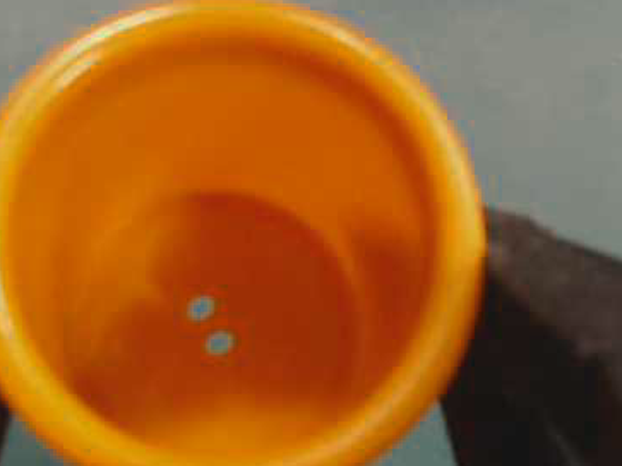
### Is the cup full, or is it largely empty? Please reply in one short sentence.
The cup is largely empty, with only two small greyish spots visible at its bottom.

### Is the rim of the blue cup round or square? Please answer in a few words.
Round, but the cup is orange-yellow.

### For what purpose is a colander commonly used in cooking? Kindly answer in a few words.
Draining liquid from food

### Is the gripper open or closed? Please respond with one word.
Open

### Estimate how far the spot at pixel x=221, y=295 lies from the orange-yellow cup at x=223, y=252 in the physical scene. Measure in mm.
Roughly 6 mm

